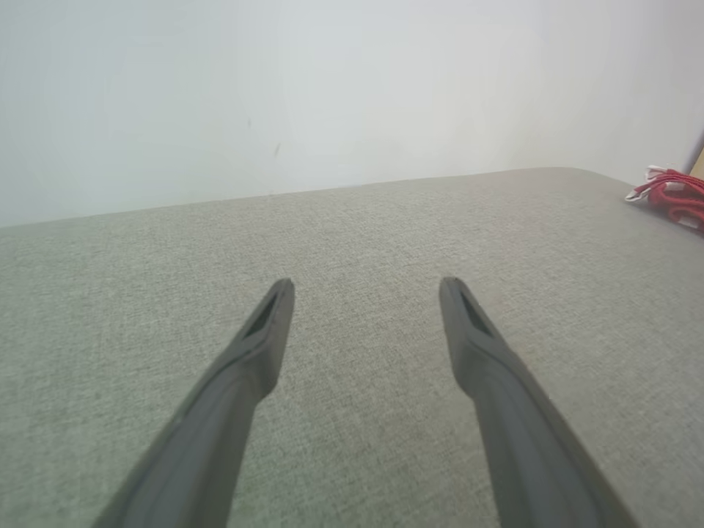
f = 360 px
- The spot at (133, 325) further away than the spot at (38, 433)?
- Yep.
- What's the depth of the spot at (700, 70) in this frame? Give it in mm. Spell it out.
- Eight hundred twenty-eight millimetres.
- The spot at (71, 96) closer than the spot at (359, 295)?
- Nope.
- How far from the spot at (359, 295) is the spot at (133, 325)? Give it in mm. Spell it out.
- One hundred twelve millimetres.
